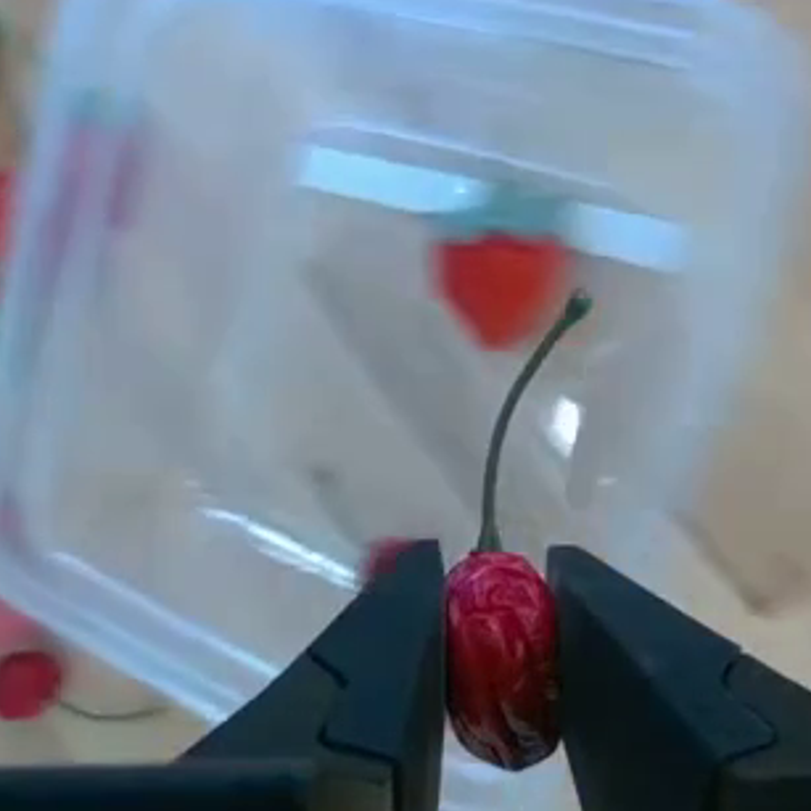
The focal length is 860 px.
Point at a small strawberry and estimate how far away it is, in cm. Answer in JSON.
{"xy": [503, 283], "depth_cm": 22.0}
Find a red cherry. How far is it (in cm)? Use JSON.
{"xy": [500, 653], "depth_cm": 9.0}
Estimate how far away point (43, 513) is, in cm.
22.4
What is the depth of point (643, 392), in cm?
22.5
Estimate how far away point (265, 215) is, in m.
0.265
